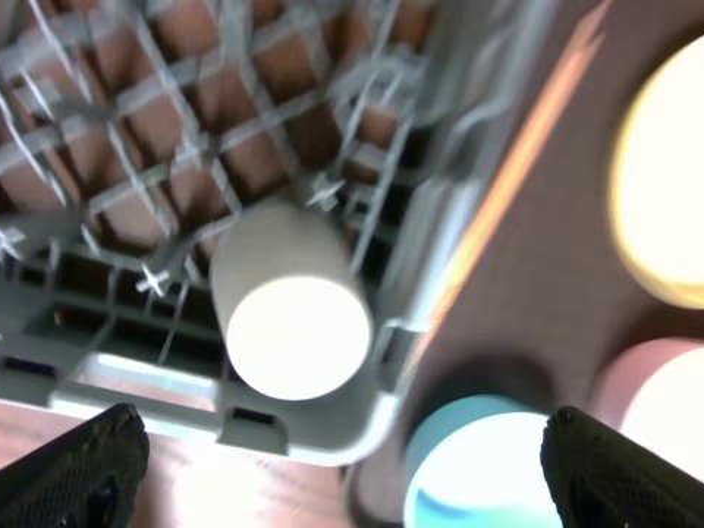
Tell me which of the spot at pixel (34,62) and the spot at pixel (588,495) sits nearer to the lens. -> the spot at pixel (588,495)
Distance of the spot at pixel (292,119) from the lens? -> 10.3 inches
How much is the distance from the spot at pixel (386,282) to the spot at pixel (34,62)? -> 7.8 inches
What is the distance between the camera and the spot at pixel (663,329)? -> 14.0 inches
